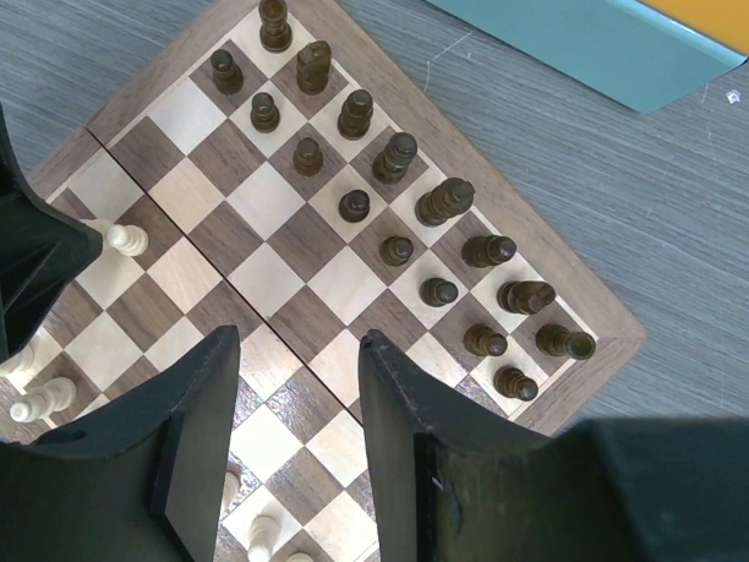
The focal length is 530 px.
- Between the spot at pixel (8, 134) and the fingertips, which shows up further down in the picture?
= the fingertips
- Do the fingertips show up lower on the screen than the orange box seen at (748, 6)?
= yes
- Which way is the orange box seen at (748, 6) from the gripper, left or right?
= right
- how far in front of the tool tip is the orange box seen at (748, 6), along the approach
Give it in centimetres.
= 12.7
